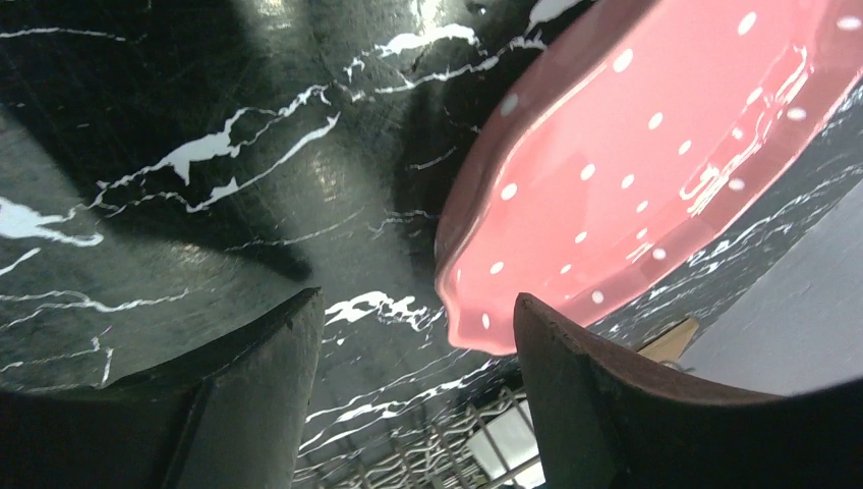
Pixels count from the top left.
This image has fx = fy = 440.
Query: How far is the pink dotted plate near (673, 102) from the end of the gripper fingers (millimeters)?
Result: 116
